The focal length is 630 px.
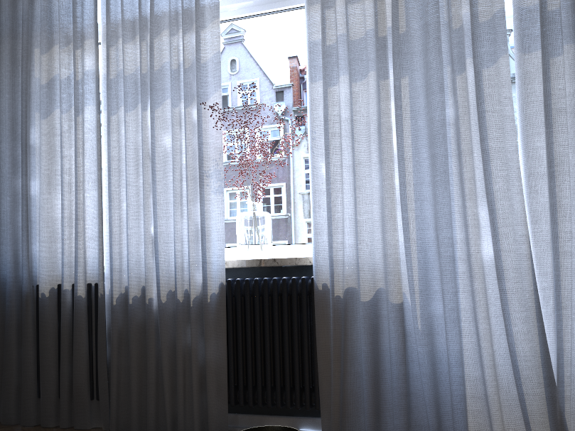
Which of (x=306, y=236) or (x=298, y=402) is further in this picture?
(x=306, y=236)

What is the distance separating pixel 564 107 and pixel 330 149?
3.11 feet

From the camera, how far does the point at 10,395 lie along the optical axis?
10.8 feet

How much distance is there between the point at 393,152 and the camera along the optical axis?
2.70 meters

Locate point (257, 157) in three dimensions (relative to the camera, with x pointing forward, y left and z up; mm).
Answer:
(3363, 159, 305)

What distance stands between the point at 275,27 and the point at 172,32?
1.93 feet

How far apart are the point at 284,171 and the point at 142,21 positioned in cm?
102

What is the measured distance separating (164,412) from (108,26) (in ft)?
6.36

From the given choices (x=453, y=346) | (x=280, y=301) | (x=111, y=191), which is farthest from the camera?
(x=111, y=191)

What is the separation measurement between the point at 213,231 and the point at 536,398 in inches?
61.0

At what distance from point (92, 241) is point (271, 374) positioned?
1170 millimetres

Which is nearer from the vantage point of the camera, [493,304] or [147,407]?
[493,304]

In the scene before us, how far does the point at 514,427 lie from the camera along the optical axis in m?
2.47

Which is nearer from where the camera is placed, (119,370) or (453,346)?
(453,346)

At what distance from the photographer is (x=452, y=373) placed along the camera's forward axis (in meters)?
2.52

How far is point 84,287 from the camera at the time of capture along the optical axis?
10.4 ft

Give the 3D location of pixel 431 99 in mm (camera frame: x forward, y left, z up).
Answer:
(2654, -600, 484)

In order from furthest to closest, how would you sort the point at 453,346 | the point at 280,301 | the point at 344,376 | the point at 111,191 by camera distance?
1. the point at 111,191
2. the point at 280,301
3. the point at 344,376
4. the point at 453,346

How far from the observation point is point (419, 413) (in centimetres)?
260

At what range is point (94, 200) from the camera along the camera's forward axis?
3253 millimetres

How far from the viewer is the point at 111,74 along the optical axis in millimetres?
3184

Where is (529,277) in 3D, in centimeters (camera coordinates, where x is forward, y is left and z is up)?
(249, -95, -25)

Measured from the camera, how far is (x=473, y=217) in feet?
8.31
